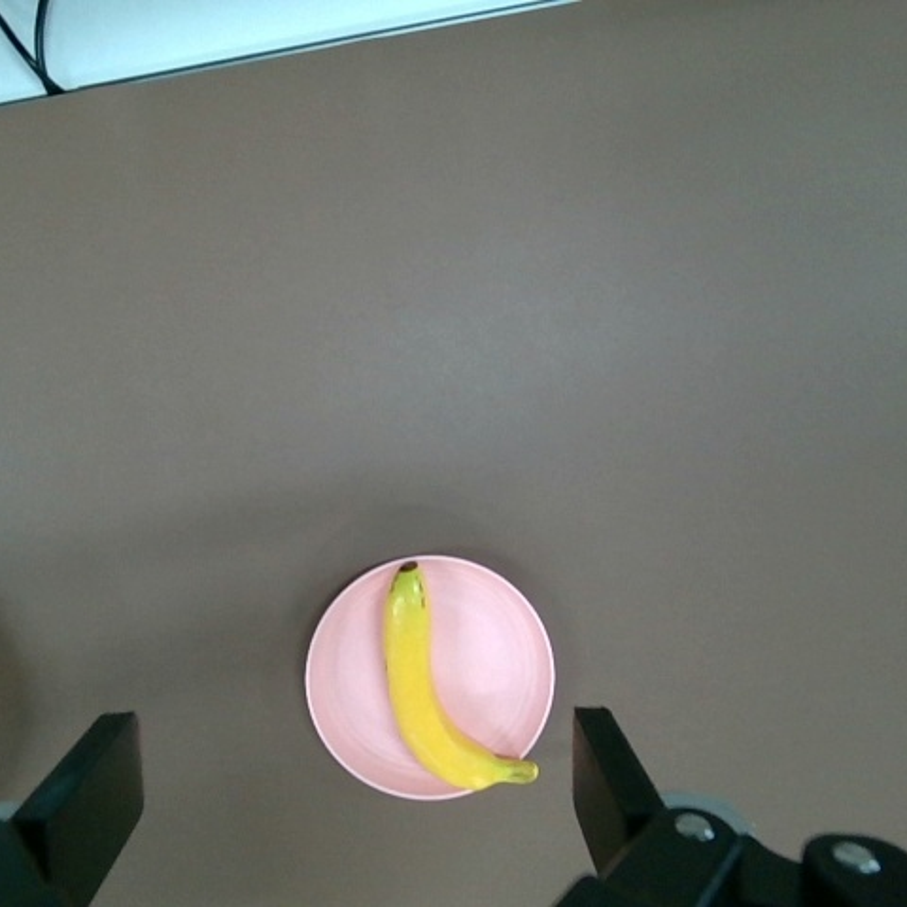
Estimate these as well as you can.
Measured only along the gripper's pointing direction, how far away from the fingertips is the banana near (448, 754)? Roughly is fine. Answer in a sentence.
The forward distance from the fingertips along the tool axis to the banana near (448, 754) is 0.39 meters.

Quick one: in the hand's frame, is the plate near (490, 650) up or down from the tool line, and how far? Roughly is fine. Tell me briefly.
It's 0.15 meters down in the gripper's frame.

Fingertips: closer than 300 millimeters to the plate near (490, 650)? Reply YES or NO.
NO

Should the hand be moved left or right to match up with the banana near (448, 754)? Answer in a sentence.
To reach the banana near (448, 754), the hand has to go right.

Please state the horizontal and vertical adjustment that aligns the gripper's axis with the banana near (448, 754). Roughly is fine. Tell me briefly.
You'd move 0.05 meters to the right and 0.22 meters down.

